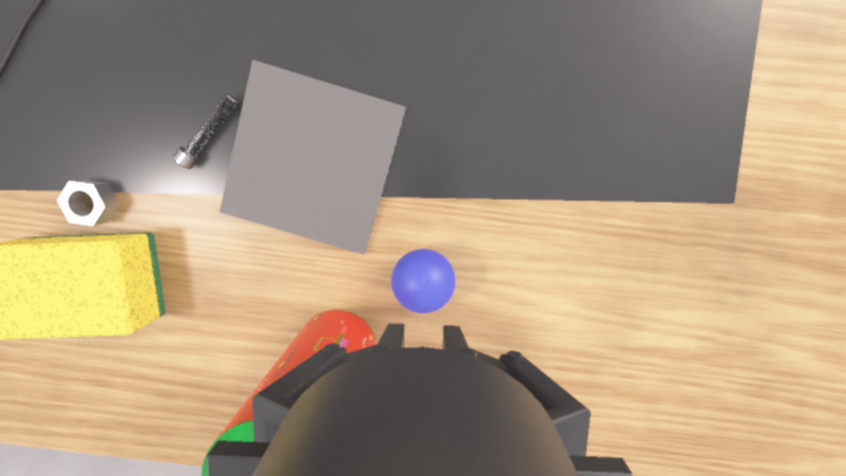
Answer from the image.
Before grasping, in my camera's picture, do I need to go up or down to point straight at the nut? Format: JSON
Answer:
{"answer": "up"}
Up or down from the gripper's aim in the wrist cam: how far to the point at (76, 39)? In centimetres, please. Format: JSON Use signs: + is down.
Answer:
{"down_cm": -14.1}
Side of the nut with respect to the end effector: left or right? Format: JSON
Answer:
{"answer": "left"}
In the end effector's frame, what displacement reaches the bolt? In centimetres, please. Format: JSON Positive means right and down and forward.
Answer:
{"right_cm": -13.5, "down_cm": -8.4, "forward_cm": 11.4}
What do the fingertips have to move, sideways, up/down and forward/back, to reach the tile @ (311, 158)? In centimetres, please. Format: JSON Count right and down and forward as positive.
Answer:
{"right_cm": -7.2, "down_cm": -7.0, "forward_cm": 12.0}
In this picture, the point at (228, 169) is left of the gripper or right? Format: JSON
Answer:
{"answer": "left"}
